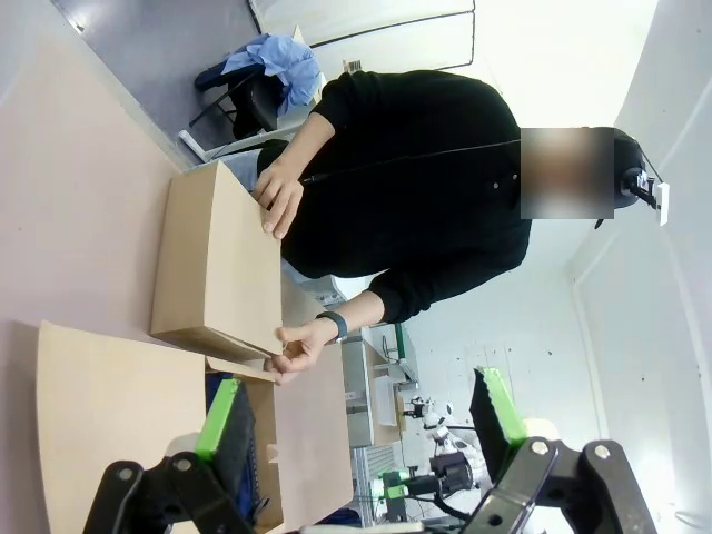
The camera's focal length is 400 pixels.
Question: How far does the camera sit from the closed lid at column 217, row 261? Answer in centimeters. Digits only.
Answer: 47.5

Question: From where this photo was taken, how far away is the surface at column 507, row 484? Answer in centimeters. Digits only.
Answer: 7.8

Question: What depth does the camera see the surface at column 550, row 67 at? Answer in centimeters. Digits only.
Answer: 278.3

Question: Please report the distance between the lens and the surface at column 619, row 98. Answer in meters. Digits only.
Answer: 2.826

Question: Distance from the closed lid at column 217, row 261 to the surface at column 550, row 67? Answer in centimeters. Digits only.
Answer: 337.6

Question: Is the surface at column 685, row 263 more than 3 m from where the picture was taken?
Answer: No

